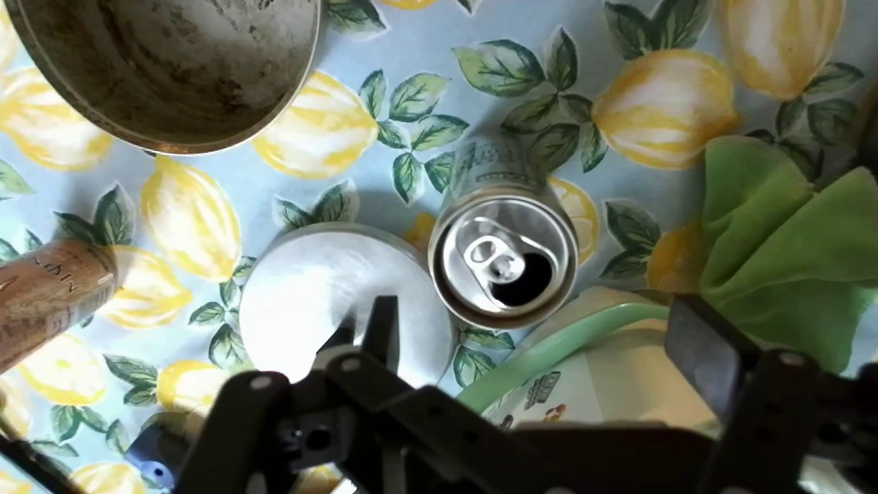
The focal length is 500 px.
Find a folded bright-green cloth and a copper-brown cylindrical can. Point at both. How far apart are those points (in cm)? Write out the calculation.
Folded bright-green cloth: pixel (782, 254), depth ≈ 28.5 cm
Copper-brown cylindrical can: pixel (51, 298), depth ≈ 31.3 cm
Offset across the image ≈ 43.7 cm
Depth offset = 31.3 − 28.5 = 2.8 cm
Distance = √(offset across the image² + depth offset²) = √(43.7² + 2.8²) = 43.8 cm
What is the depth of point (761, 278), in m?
0.29
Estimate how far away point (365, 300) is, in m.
0.34
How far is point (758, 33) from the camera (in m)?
0.28
